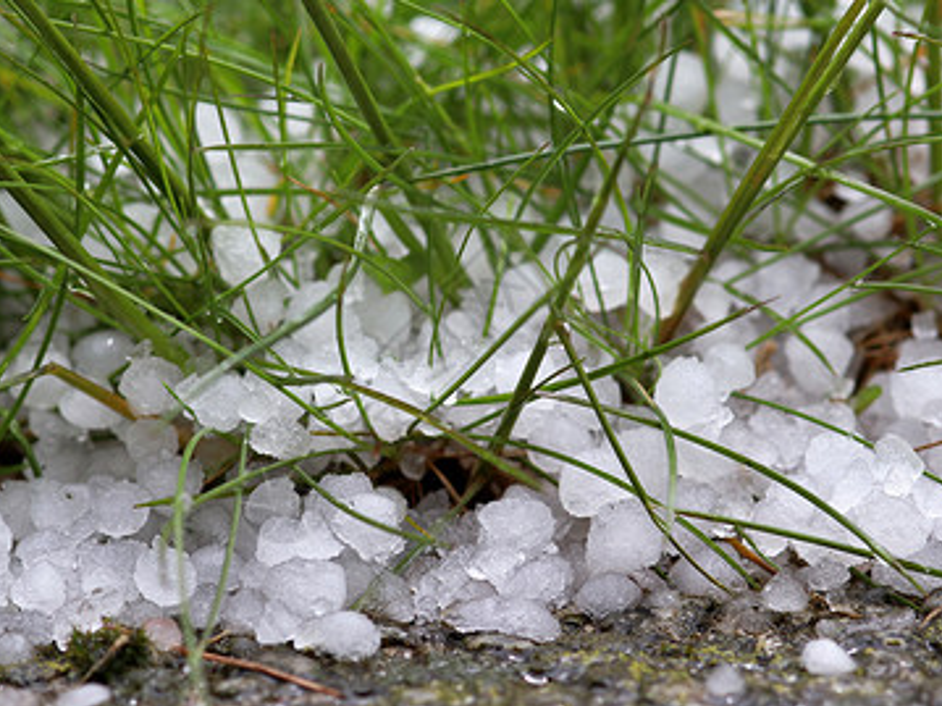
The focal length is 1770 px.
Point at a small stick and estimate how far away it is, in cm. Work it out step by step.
Position in the image: (271, 673)
Endpoints: (179, 649), (339, 694)
Apparent size = sqrt((339 - 179)^2 + (694 - 649)^2) = 166 px
Actual size: about 1.5 cm
Depth = focal length * actual size / apparent size = 1770 * 1.5 / 166 = 16.0 cm
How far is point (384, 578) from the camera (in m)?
0.18
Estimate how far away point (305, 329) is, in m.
0.20
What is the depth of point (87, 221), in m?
0.19
